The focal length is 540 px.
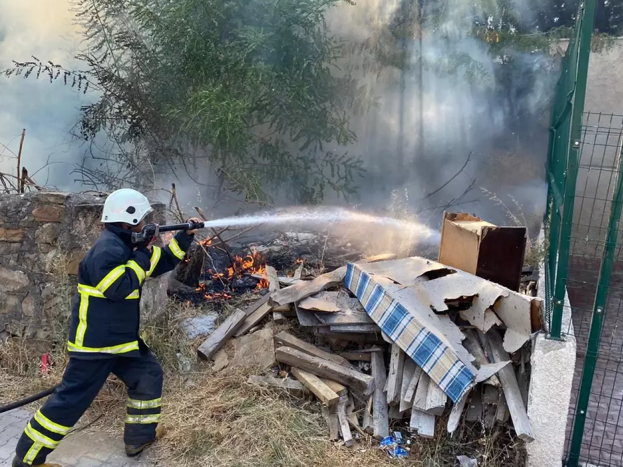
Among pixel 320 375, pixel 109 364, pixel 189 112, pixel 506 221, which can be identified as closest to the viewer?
pixel 109 364

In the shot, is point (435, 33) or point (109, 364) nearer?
point (109, 364)

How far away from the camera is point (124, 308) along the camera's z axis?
3.41 m

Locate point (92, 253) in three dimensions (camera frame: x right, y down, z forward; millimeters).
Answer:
(-1362, 125, 3319)

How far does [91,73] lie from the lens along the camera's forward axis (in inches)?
327

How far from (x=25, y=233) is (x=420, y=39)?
767 centimetres

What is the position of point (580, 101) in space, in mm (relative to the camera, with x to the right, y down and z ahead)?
(1635, -805, 3300)

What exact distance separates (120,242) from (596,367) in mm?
4493

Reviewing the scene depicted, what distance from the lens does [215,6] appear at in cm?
776

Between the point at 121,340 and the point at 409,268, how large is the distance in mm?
2352

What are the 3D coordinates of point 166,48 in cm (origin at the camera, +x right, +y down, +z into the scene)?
(-215, -274, 798)

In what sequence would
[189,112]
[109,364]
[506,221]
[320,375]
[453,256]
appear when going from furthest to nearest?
[506,221]
[189,112]
[453,256]
[320,375]
[109,364]

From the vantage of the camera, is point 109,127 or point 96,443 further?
point 109,127

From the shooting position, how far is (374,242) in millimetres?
7571

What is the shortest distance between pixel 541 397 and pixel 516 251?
5.42 ft

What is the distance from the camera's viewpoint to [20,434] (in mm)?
3915

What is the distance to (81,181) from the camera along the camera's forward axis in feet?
29.3

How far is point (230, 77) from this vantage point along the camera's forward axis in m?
7.85

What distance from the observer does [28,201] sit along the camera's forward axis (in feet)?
15.2

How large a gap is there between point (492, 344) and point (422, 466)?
1017mm

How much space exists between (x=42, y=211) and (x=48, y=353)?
129 centimetres

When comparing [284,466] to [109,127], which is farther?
[109,127]

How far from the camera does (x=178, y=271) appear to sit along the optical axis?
5.86m
